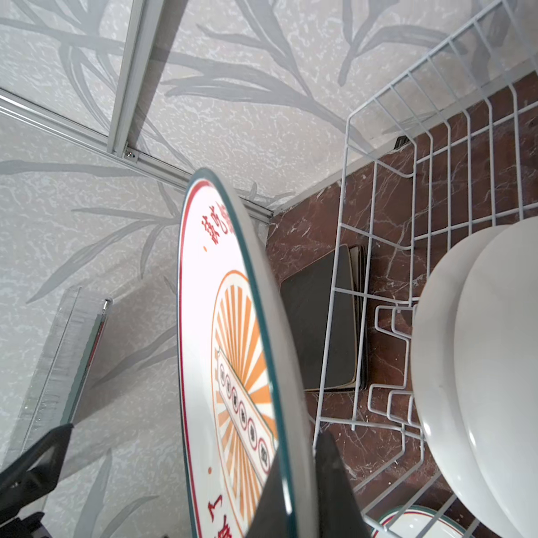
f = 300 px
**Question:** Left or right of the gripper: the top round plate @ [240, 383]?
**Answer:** It's left for the top round plate @ [240, 383].

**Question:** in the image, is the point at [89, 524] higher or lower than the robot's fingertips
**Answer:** In the image, the point at [89, 524] appears lower than the robot's fingertips.

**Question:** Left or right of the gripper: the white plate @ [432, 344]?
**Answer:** It's right for the white plate @ [432, 344].

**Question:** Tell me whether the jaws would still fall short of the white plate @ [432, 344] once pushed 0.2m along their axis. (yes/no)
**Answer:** no

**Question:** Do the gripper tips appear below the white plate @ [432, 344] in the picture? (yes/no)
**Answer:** Yes.

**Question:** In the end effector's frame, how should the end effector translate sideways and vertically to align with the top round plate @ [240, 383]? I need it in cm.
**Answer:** Shift 2.9cm to the left and 2.6cm down.

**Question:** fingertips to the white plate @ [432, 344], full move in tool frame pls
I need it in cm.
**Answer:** Move 8.1cm to the right, 3.3cm down and 8.3cm forward.

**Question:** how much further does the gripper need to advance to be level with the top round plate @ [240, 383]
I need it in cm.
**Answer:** Approximately 4.9cm.

